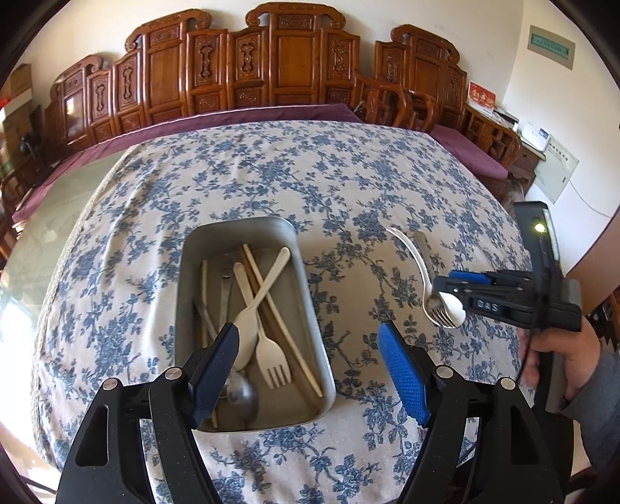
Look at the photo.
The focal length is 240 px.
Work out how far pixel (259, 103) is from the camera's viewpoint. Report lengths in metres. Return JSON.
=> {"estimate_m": 1.020}
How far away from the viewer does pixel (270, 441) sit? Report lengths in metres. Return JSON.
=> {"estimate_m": 0.167}
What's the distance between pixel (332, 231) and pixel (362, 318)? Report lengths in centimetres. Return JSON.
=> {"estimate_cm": 13.2}
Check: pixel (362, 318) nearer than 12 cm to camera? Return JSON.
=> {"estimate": false}
